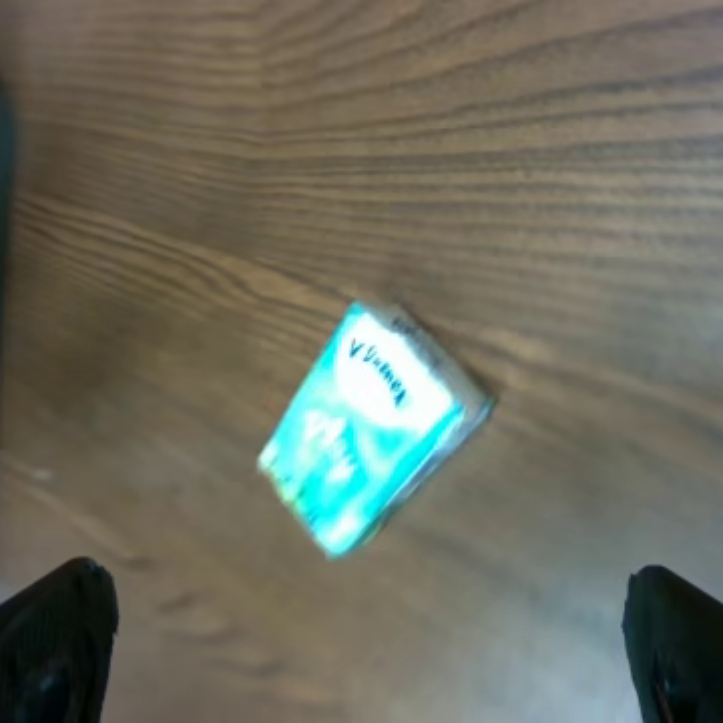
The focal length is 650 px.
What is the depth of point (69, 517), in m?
0.372
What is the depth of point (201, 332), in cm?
29.5
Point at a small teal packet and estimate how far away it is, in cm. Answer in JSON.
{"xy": [386, 408], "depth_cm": 20.3}
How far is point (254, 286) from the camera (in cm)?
27.3
